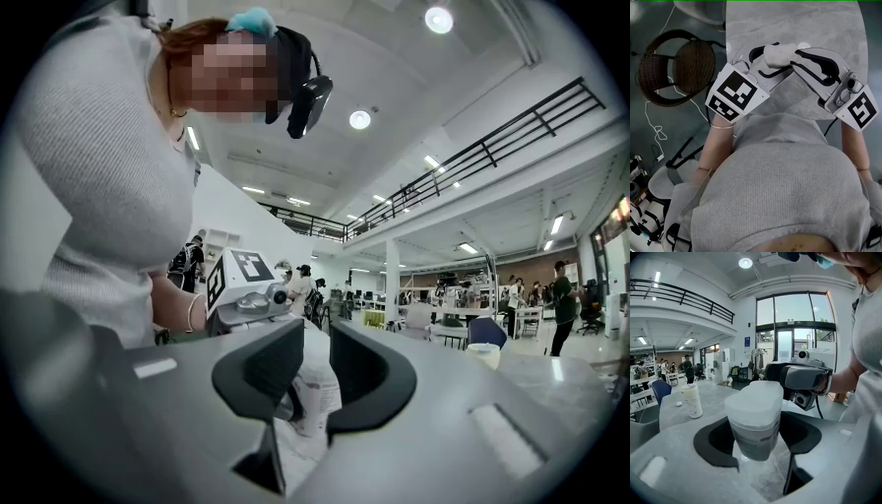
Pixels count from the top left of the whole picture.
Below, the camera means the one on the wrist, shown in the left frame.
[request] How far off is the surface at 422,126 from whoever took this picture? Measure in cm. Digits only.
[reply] 276.3
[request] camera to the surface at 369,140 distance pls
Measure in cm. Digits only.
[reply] 426.6
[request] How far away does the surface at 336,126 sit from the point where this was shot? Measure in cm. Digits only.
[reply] 396.9
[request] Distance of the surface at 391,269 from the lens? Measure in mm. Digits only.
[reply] 3367
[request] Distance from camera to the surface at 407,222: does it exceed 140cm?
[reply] yes
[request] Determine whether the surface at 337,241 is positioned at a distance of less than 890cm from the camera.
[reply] yes
